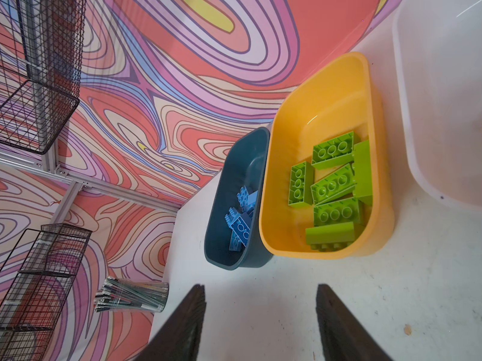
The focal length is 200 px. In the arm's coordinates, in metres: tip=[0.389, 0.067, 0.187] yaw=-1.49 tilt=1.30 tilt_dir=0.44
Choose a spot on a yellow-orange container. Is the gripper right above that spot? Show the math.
Yellow-orange container: at (334, 104)
Going straight down, the gripper lands at: (406, 317)
Gap right in the picture ≈ 0.015 m, ignoring height (the point only appears left of the landing spot because of the viewpoint)
Gap up in the picture ≈ 0.274 m
Picture right, in the arm's axes = (cos(yaw), sin(yaw)) = (cos(-1.49), sin(-1.49)) = (0.081, -0.997)
Picture up, in the arm's axes = (-sin(yaw), cos(yaw)) = (0.997, 0.081)
Move = gap right * picture right + gap up * picture up = 0.015 * (0.081, -0.997) + 0.274 * (0.997, 0.081) = (0.274, 0.007) m
Target = tip + move = (0.389, 0.067) + (0.274, 0.007) = (0.663, 0.074) m
Distance to move = sqrt(0.274^2 + 0.007^2) = 0.274 m
Lined up (within 0.02 m)? 0.274 >= 0.02, so no
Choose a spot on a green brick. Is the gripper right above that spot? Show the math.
Green brick: at (302, 171)
Going straight down, the gripper lands at: (406, 317)
Gap right in the picture ≈ -0.062 m
Gap up in the picture ≈ 0.187 m
Picture right, in the arm's axes = (cos(yaw), sin(yaw)) = (cos(-1.49), sin(-1.49)) = (0.081, -0.997)
Picture up, in the arm's axes = (-sin(yaw), cos(yaw)) = (0.997, 0.081)
Move = gap right * picture right + gap up * picture up = -0.062 * (0.081, -0.997) + 0.187 * (0.997, 0.081) = (0.181, 0.077) m
Target = tip + move = (0.389, 0.067) + (0.181, 0.077) = (0.570, 0.144) m
Distance to move = sqrt(0.181^2 + 0.077^2) = 0.197 m
Lined up (within 0.02 m)? 0.197 >= 0.02, so no
